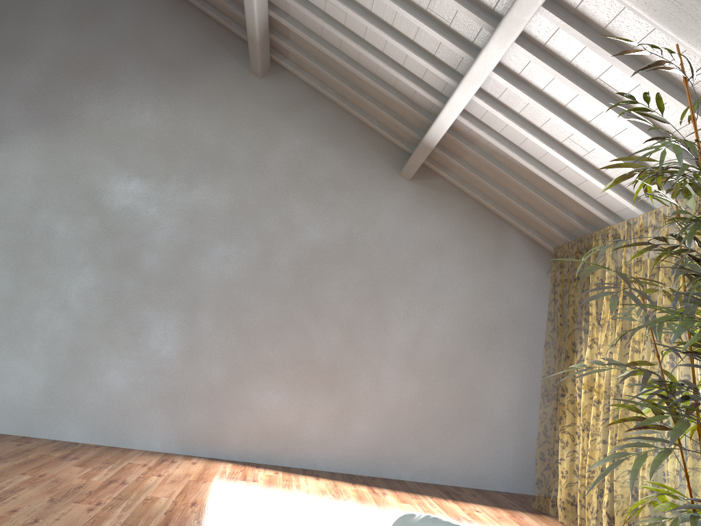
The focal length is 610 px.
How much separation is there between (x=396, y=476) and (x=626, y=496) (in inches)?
626

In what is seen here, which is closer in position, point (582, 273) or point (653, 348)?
point (582, 273)

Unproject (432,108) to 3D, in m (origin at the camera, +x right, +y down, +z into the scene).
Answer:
(0.76, -1.42, 5.60)

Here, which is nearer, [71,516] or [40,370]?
[71,516]

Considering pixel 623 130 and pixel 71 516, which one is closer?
pixel 71 516

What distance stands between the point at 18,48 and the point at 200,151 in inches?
87.6

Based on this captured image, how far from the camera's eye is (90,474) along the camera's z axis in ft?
15.7

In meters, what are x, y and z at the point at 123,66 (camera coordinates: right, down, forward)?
(-2.47, -2.13, 6.60)

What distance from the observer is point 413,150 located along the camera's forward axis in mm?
6542

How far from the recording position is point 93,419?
19.9 ft

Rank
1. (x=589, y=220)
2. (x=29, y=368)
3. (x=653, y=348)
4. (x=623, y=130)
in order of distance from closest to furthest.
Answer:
(x=623, y=130) < (x=589, y=220) < (x=29, y=368) < (x=653, y=348)

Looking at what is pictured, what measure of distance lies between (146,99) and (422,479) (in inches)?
197

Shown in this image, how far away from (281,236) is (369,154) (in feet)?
4.44

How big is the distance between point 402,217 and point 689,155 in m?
3.16

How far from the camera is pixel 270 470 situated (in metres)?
5.91

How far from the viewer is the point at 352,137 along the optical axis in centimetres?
677

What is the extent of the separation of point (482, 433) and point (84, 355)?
4198 millimetres

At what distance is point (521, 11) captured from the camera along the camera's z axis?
3.45 m

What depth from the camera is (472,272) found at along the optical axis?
6.71m

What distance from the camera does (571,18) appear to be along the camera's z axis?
142 inches

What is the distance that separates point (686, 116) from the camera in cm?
378

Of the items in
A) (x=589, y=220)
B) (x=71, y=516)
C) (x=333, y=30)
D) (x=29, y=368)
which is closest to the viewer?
(x=71, y=516)

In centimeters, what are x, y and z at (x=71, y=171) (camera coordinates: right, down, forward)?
(-293, -96, 638)
